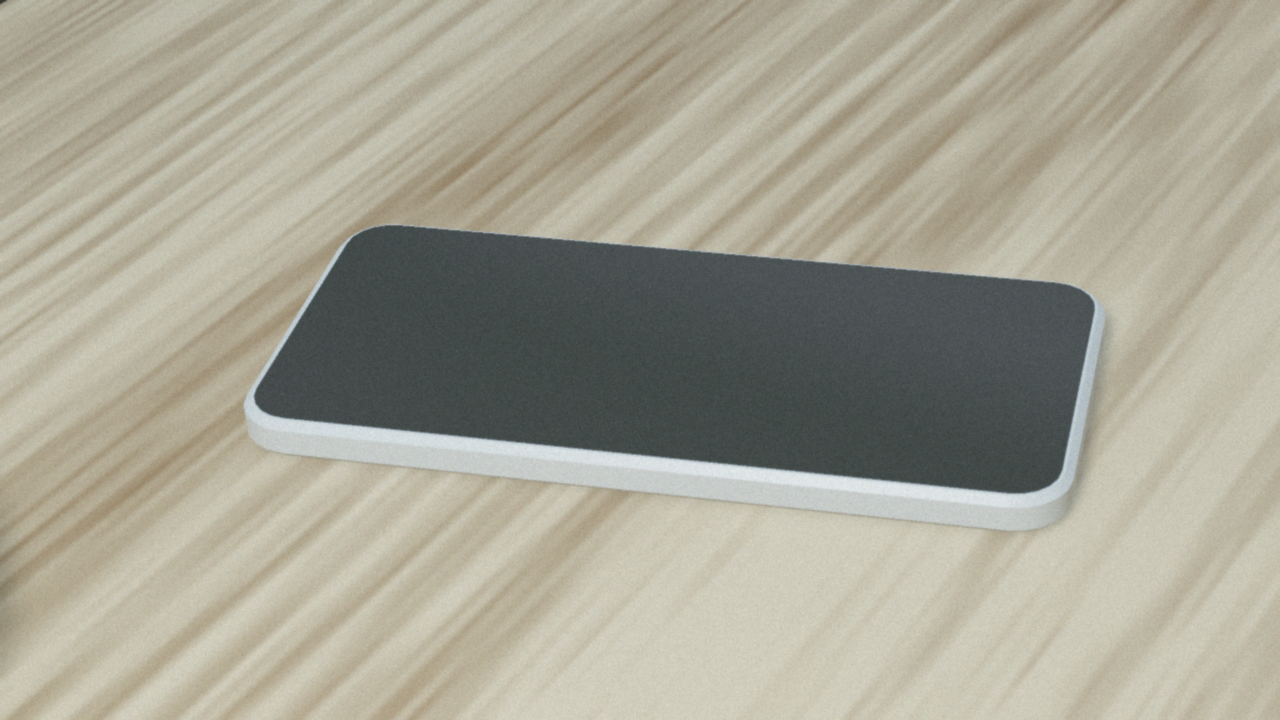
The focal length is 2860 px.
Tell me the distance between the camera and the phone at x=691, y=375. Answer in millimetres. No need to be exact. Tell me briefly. Somewhere near 540 mm.
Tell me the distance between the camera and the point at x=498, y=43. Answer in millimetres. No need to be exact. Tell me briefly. Somewhere near 678 mm.
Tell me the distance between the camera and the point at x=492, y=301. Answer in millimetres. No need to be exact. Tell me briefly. Somewhere near 566 mm.
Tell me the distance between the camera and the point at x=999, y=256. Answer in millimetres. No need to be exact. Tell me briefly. Somewhere near 587 mm.
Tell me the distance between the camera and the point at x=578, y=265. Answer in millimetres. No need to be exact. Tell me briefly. Somewhere near 576 mm.
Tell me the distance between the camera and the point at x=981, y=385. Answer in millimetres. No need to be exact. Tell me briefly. Somewhere near 533 mm.
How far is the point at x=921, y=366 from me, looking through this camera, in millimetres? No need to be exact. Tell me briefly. 540 mm or so.
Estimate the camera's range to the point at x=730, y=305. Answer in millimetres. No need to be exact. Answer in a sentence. I'd say 560 mm.
